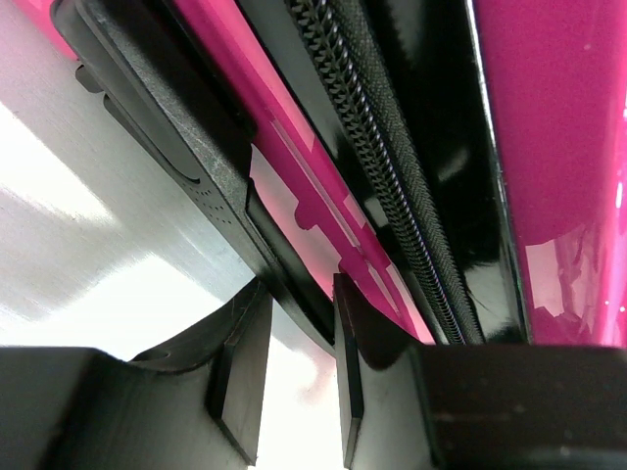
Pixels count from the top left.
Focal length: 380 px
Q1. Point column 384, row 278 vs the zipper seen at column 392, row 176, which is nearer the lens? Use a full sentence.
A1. Looking at point column 384, row 278 and the zipper seen at column 392, row 176, the camera sits closer to the zipper seen at column 392, row 176.

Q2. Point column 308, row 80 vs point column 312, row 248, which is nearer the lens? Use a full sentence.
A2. Looking at point column 308, row 80 and point column 312, row 248, the camera sits closer to point column 308, row 80.

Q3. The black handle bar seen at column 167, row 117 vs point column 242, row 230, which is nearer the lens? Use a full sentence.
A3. Looking at the black handle bar seen at column 167, row 117 and point column 242, row 230, the camera sits closer to the black handle bar seen at column 167, row 117.

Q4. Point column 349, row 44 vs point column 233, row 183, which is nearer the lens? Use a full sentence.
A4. Looking at point column 349, row 44 and point column 233, row 183, the camera sits closer to point column 349, row 44.

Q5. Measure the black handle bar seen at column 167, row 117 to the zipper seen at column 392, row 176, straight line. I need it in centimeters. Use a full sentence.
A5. The direct distance between the black handle bar seen at column 167, row 117 and the zipper seen at column 392, row 176 works out to 5.5 cm.

